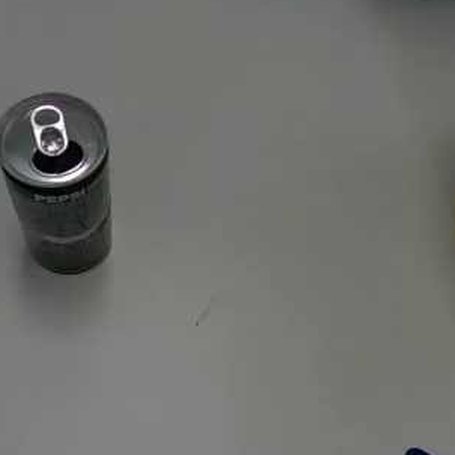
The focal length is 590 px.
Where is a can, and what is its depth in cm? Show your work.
Location: (54, 162)
Edge pixels: (6, 185), (108, 181)
Size in the image = sqrt((108 - 6)^2 + (185 - 181)^2) = 102 px
Real size: about 4.8 cm
Depth = focal length * real size / size in the image = 590 * 4.8 / 102 = 27.8 cm
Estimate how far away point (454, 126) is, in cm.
43.0
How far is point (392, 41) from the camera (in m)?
0.453
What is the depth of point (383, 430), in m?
0.343
